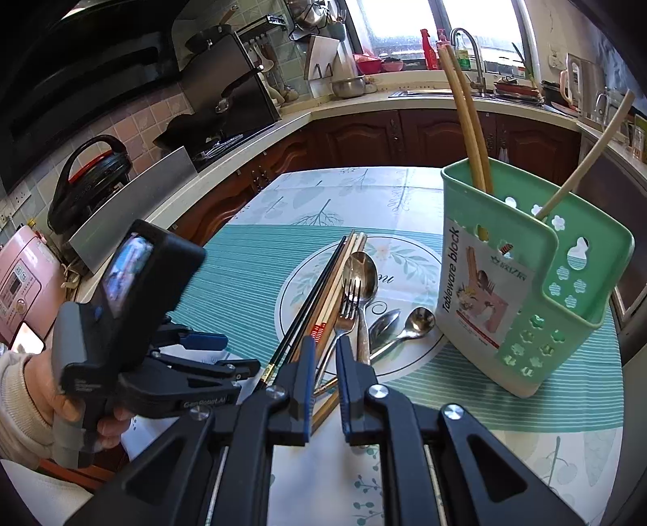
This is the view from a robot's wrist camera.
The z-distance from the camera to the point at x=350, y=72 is 1.05 m.
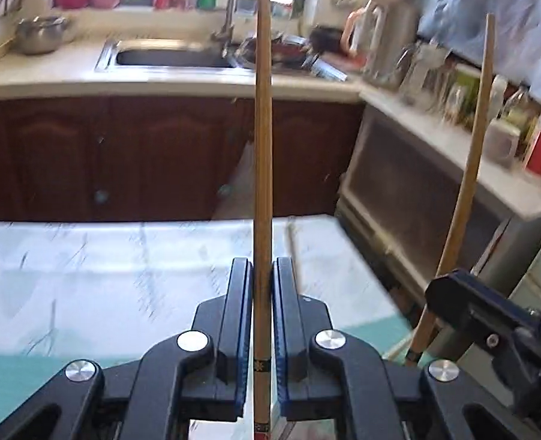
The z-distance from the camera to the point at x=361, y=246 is 1.21 m.
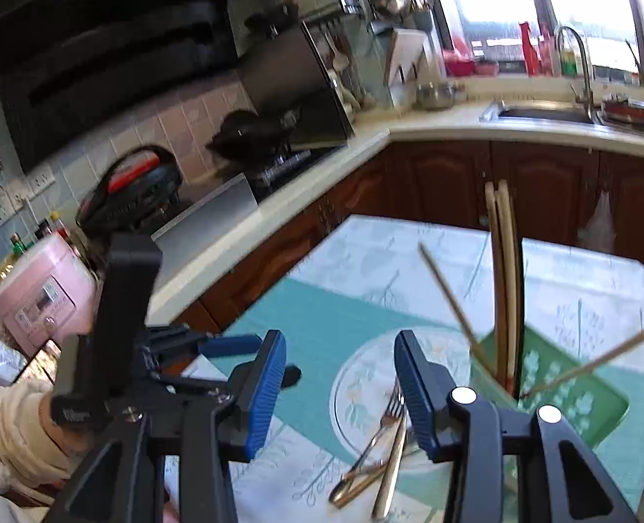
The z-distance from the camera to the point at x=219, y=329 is 0.64 m.
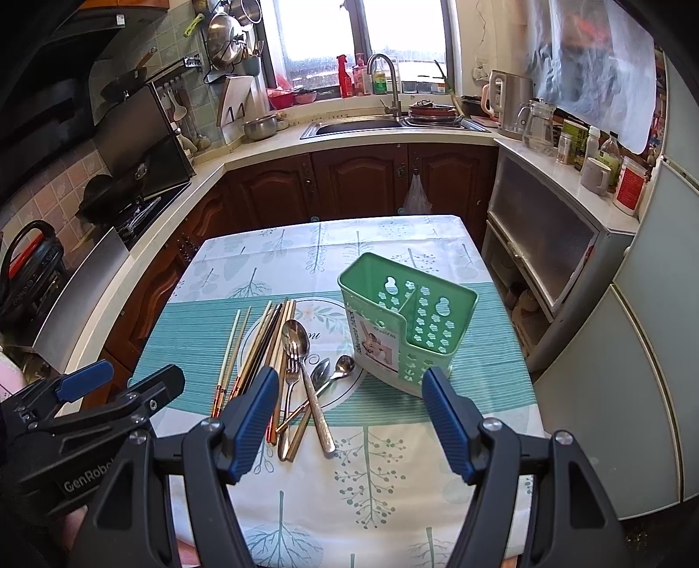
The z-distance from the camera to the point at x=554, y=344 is 0.67 m.
